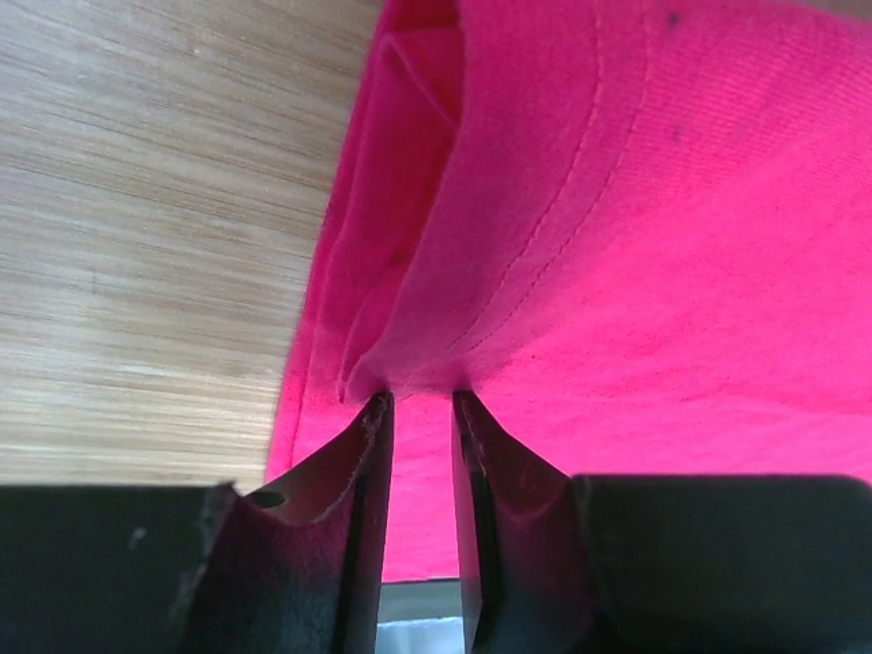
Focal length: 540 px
Where does the cloth at (597, 221) sit laterally compared with the fingertips (centimetres)? Format: JSON Positive means right.
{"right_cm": 3.3}
